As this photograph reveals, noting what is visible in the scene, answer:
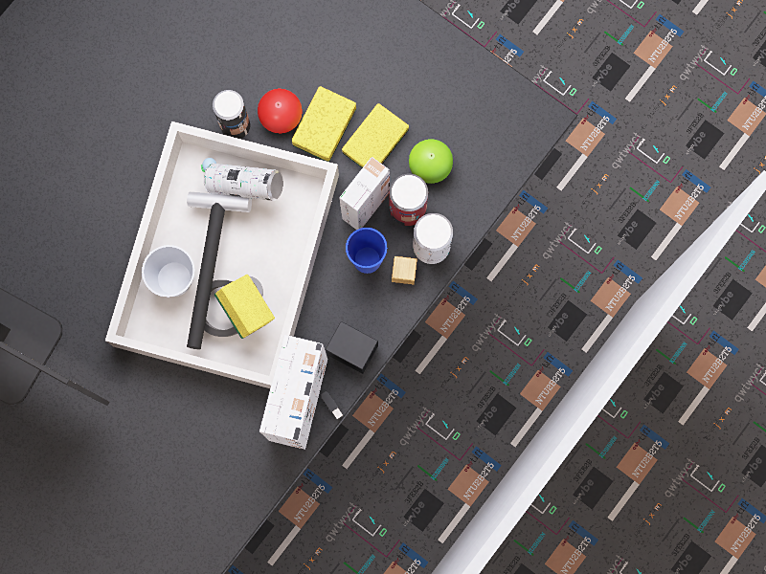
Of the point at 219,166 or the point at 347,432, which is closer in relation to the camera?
the point at 219,166

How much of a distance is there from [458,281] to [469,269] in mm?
41

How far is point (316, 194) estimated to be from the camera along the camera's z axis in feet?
8.78

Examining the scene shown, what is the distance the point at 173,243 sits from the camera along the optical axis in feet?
8.73

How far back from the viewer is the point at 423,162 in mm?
2618

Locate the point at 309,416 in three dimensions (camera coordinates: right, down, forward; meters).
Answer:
(-0.123, 0.217, 2.523)

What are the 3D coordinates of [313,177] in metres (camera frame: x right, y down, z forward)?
(-0.124, -0.195, 2.682)

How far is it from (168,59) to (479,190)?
2.006 feet

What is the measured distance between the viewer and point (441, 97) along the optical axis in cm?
271.0

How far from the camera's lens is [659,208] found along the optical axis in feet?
11.96

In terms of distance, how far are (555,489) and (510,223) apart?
64.6 cm

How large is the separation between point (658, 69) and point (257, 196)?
148.3 centimetres

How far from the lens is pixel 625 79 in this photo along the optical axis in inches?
145.73

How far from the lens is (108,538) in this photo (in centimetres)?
257.5

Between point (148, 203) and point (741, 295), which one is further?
point (741, 295)

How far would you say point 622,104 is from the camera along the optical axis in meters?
3.69

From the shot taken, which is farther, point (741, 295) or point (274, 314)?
point (741, 295)
